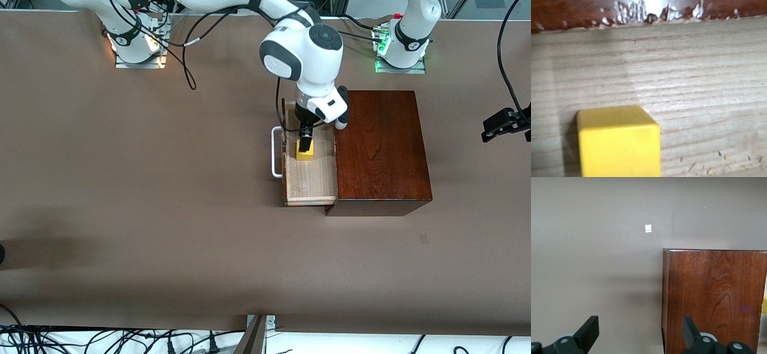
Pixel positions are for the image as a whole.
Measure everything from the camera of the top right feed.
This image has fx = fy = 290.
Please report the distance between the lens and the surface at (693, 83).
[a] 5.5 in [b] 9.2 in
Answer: [b] 9.2 in
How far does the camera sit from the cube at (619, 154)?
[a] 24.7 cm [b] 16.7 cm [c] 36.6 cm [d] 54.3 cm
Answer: [b] 16.7 cm
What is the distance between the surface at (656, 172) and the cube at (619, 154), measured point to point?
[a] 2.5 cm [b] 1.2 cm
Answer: [a] 2.5 cm
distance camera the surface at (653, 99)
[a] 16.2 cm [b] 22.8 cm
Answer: [b] 22.8 cm
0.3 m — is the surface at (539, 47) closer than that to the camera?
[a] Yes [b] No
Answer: [a] Yes
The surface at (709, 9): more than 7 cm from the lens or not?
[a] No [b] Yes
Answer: [b] Yes
